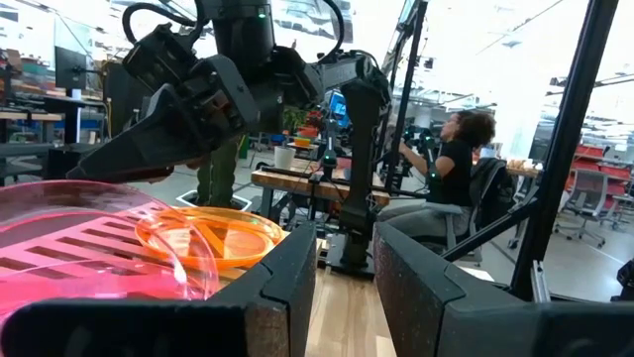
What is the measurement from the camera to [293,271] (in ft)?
0.226

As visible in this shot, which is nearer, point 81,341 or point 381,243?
point 81,341

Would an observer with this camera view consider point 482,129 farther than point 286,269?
Yes

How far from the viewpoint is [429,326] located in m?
0.065

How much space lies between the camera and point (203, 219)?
1.309ft

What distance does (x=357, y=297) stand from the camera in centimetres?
62.8

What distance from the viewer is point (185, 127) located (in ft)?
0.824

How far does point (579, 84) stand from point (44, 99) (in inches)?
159.79

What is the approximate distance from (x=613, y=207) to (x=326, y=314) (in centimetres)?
561.3

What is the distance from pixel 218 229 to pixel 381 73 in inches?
15.55

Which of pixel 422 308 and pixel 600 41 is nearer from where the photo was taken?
pixel 422 308

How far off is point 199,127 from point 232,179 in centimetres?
36.8

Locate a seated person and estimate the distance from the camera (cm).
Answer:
[447,178], 200.8 cm

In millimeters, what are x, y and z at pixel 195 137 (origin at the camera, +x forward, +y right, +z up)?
(253, -98, 35)

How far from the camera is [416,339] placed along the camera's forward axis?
0.233 ft

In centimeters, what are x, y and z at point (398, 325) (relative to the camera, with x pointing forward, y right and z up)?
(8.1, 2.0, -3.7)

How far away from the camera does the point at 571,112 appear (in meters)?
0.603

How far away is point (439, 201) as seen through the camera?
2057mm
